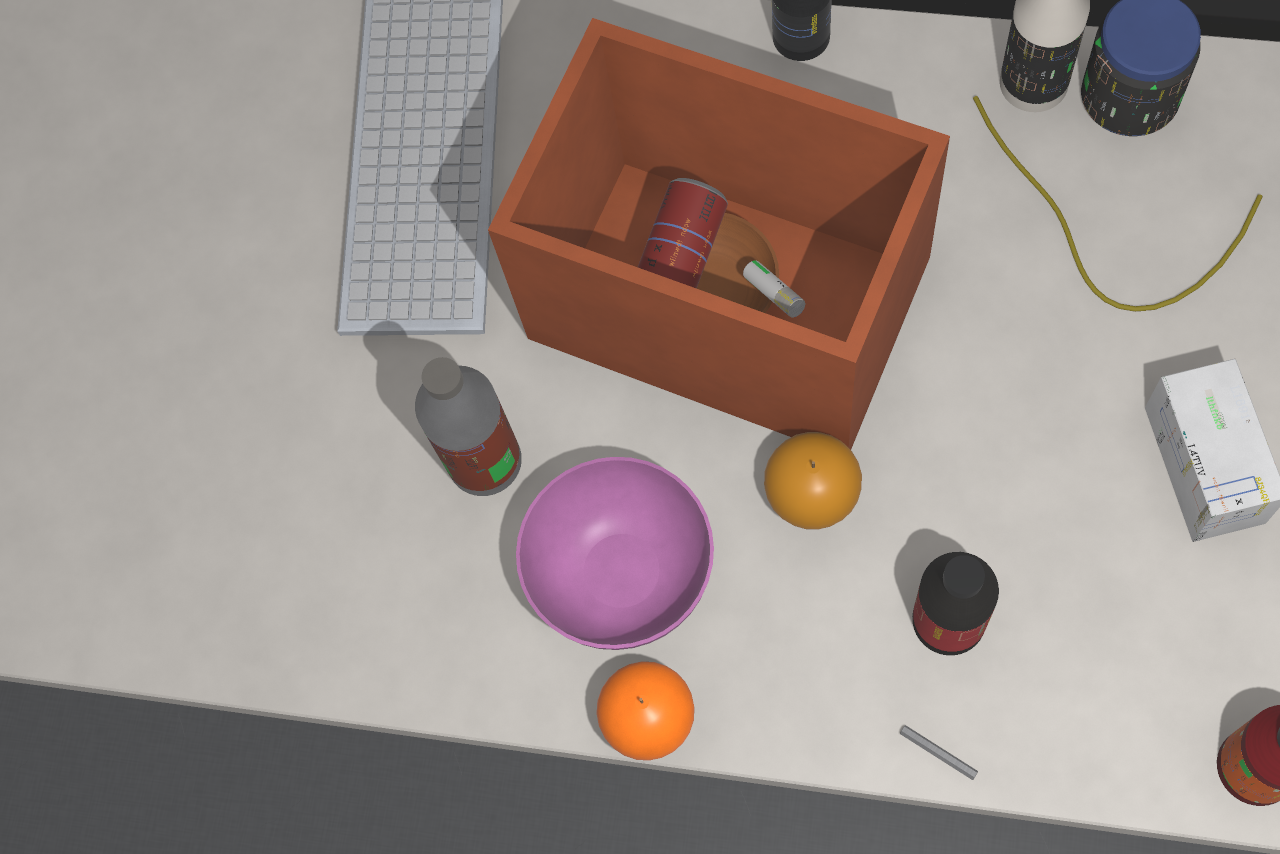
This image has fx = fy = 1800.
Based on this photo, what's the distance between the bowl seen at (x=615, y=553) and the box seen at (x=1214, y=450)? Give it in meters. 0.49 metres
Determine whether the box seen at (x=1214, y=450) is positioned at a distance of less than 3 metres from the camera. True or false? true
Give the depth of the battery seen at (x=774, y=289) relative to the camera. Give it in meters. 1.52 metres
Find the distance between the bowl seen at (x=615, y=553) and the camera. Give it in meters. 1.51 metres
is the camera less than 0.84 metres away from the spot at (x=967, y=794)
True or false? false
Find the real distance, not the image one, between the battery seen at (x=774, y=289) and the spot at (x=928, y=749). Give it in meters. 0.40 metres
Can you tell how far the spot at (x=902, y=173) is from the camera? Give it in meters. 1.43 metres
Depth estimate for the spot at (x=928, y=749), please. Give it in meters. 1.43 metres
